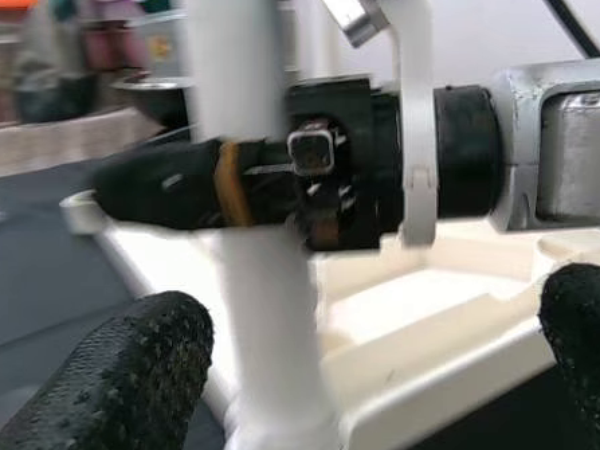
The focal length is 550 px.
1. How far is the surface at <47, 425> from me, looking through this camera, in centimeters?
6.2 centimeters
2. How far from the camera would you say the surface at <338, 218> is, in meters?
0.178 meters
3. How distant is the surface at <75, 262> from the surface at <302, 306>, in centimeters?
39.0 centimeters
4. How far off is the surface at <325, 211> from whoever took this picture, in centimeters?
17.6 centimeters
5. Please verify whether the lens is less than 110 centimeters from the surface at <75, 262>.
Yes
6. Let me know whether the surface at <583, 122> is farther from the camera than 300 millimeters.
No
